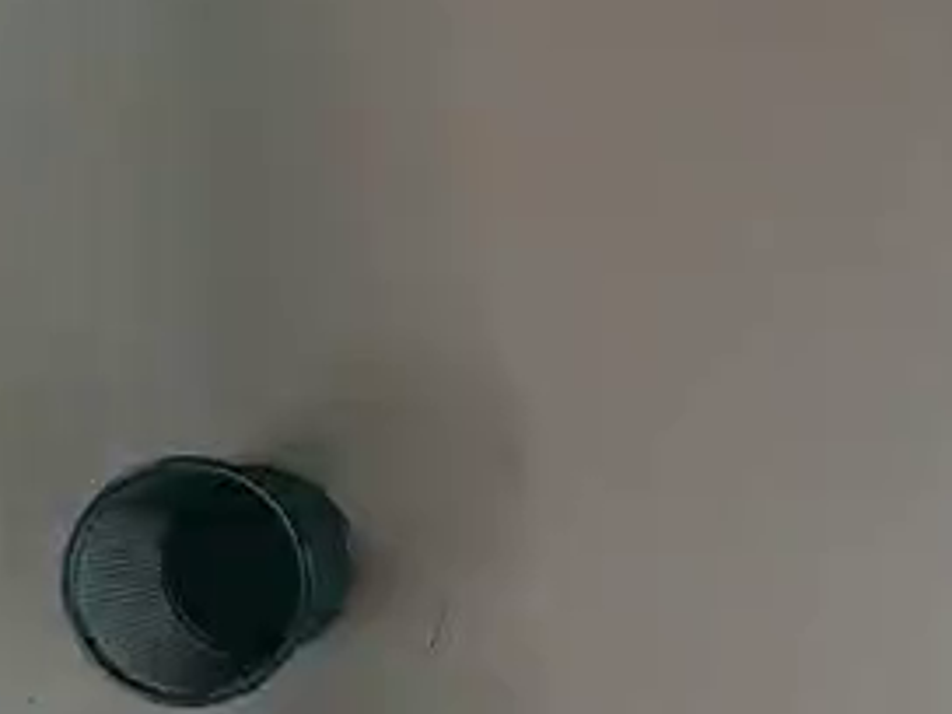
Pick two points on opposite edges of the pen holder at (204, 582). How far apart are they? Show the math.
True size: about 11.2 cm
Edges: (61, 581), (351, 581)
Size in the image = 351 - 61 = 290 px
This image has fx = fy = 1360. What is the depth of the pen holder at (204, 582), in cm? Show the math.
Depth = focal length * true size / size in the image = 1360 * 11.2 / 290 = 52.5 cm
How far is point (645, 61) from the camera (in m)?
0.58
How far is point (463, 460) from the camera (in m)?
0.58
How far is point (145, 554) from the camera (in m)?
0.55
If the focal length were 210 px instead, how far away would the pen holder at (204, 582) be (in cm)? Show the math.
Depth = focal length * true size / size in the image = 210 * 11.2 / 290 = 8.1 cm
